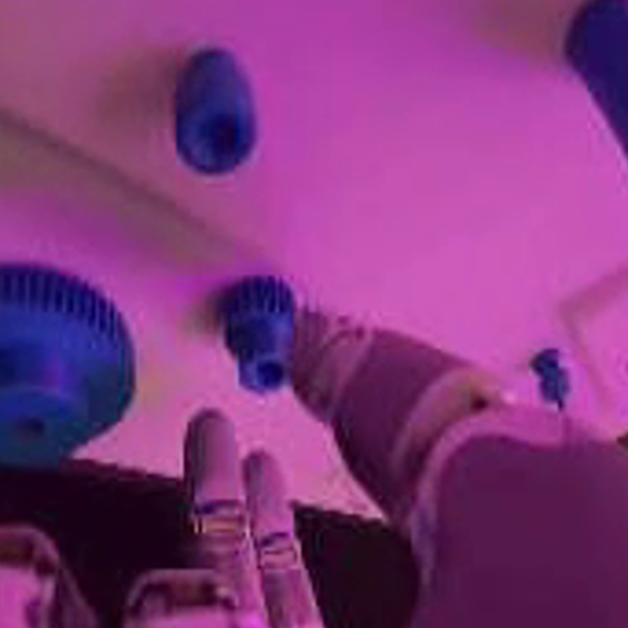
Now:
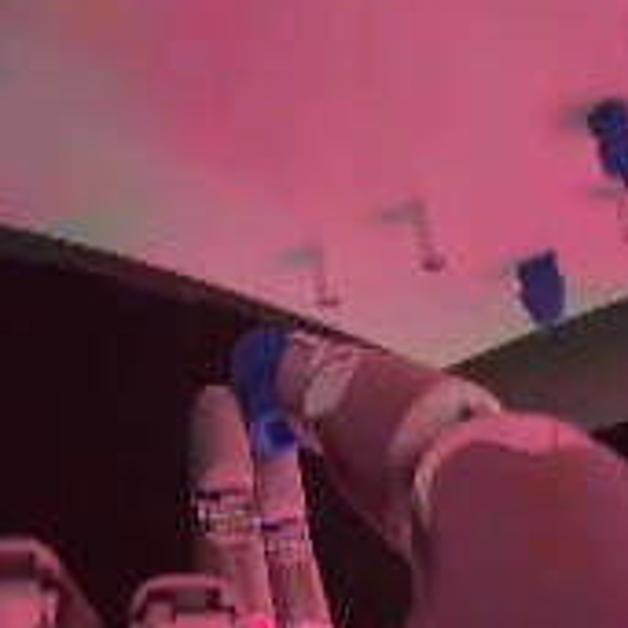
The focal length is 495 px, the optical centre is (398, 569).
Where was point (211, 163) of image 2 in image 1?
[273, 432]
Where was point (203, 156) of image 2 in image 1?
[268, 428]
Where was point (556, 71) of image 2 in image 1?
[503, 347]
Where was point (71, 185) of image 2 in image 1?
[174, 448]
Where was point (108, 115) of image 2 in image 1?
[207, 410]
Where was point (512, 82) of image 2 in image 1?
[474, 360]
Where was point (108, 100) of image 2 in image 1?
[209, 403]
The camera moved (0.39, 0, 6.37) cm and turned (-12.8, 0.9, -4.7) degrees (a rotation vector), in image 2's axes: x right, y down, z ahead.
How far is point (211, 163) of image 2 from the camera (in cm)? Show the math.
Match in image 1: (273, 432)
Lens distortion: too large to triangulate
Depth by eye ≈ 11.3 cm
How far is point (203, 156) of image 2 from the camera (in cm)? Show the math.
Match in image 1: (268, 428)
Lens distortion: too large to triangulate
Depth by eye ≈ 11.0 cm
